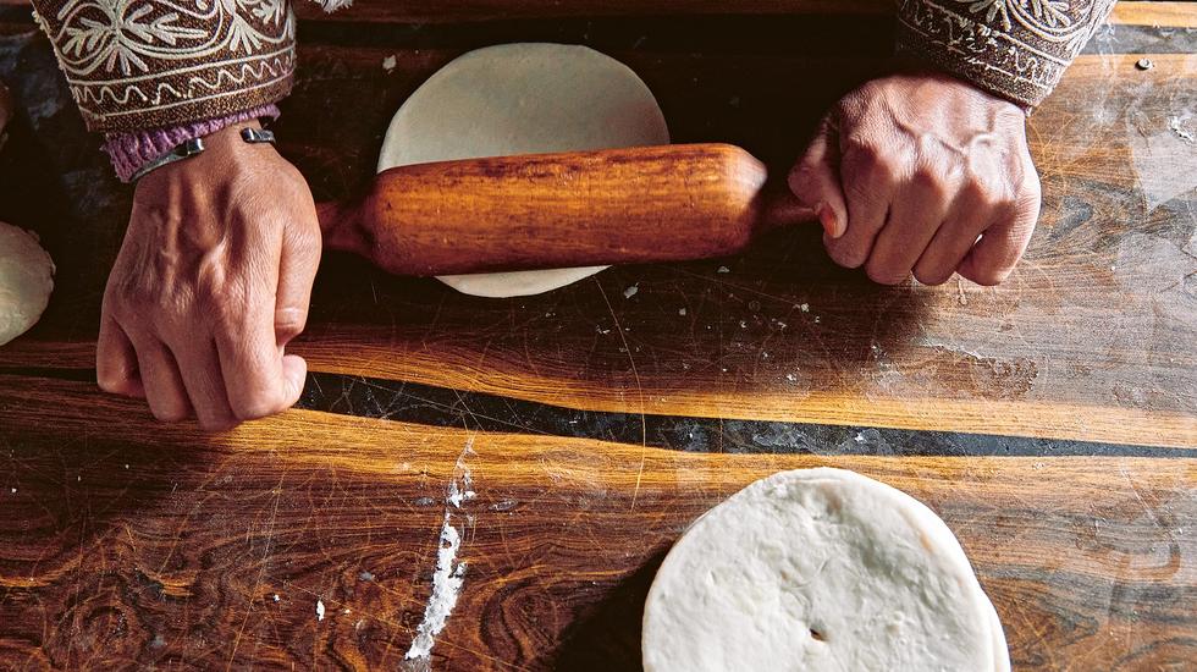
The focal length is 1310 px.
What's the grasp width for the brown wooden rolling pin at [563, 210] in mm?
Approximately 49 millimetres.

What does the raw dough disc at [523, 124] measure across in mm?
Approximately 139 millimetres.

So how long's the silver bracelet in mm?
Approximately 66 millimetres.

